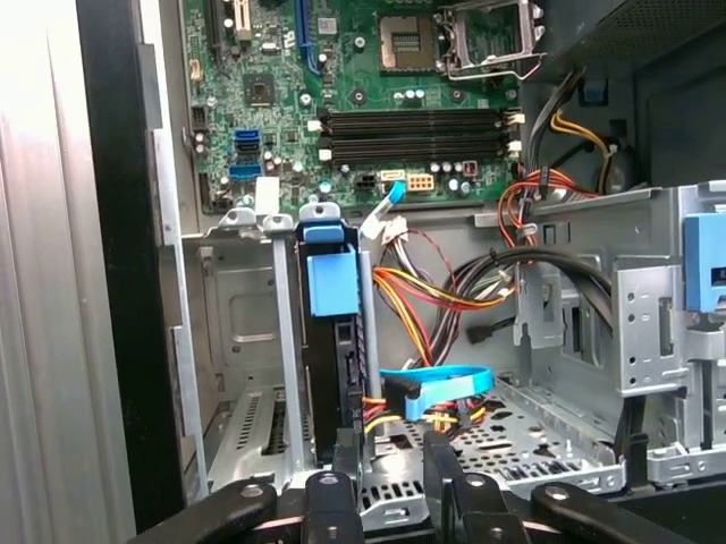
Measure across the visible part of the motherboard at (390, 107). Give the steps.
Physical span ≈ 23.6 cm
Edge pixels: (191, 107), (516, 107)
Span in the image = 516 - 191 = 325 px
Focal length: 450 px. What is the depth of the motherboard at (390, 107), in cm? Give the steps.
Depth = focal length × physical span / span in the image = 450 × 23.6 / 325 = 32.7 cm
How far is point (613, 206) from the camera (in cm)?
25.5
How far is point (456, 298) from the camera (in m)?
0.285
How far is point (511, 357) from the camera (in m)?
0.376
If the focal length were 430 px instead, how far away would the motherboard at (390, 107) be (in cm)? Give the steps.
Depth = focal length × physical span / span in the image = 430 × 23.6 / 325 = 31.2 cm
